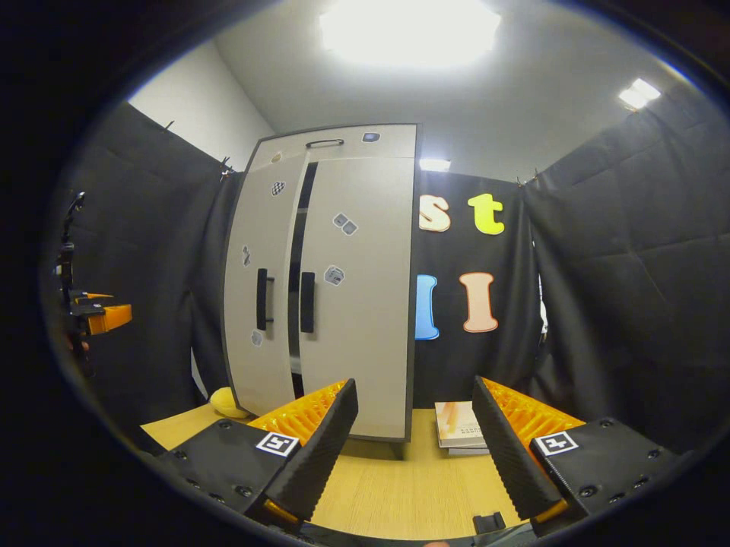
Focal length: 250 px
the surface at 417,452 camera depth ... 55.1 centimetres
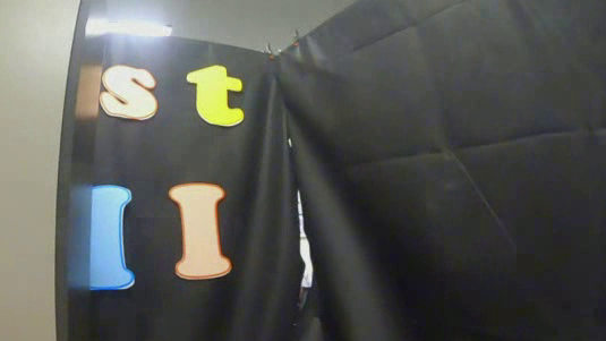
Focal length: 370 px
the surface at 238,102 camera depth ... 129.7 centimetres
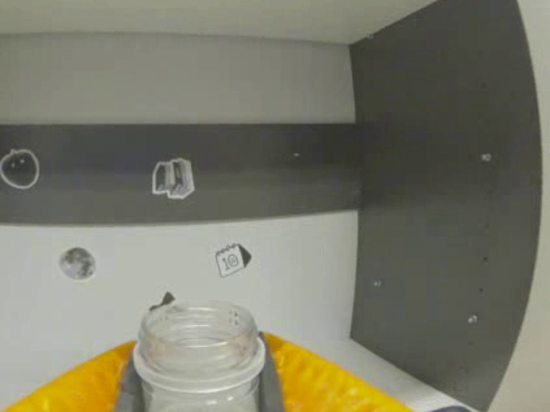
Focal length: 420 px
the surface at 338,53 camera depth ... 50.8 centimetres
